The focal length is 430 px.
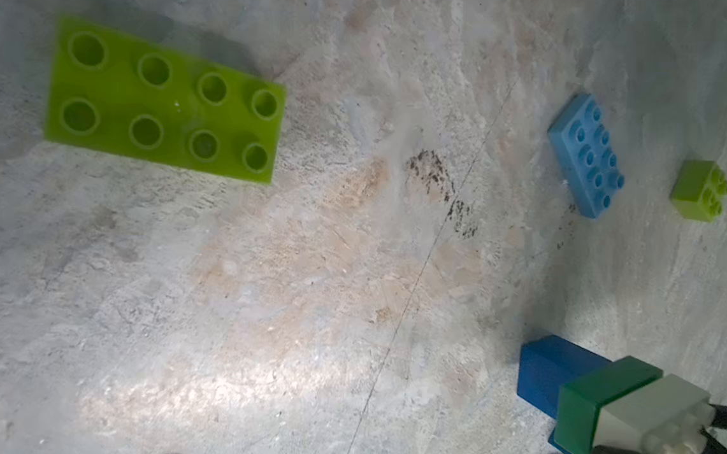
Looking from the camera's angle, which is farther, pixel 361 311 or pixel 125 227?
pixel 361 311

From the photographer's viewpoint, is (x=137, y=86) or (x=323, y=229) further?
(x=323, y=229)

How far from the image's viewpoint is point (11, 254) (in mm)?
131

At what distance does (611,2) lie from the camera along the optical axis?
0.25 m

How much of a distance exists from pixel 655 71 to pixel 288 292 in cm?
27.4

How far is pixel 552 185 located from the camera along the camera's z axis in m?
0.25

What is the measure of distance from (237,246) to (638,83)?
26.7 centimetres

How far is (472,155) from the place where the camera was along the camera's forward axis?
21.6 cm

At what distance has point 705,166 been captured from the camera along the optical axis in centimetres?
31.0

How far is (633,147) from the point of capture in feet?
0.93

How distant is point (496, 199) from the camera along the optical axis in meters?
0.23

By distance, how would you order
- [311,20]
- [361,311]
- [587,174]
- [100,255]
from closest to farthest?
1. [100,255]
2. [311,20]
3. [361,311]
4. [587,174]

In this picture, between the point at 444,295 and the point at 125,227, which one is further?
the point at 444,295

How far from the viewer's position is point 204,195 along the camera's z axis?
6.15 inches

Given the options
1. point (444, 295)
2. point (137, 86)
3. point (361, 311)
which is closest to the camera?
point (137, 86)

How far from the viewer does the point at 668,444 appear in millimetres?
196

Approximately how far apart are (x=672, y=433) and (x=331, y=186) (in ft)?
0.62

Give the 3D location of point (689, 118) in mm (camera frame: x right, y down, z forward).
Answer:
(238, -75, 313)

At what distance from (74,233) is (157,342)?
1.78 inches

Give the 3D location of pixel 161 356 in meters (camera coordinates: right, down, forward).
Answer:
(-0.074, 0.045, 0.158)

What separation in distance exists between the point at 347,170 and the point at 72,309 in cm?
10.9

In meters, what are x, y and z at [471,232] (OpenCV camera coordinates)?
(0.056, 0.003, 0.224)

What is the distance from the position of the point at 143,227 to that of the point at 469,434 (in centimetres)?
20.7
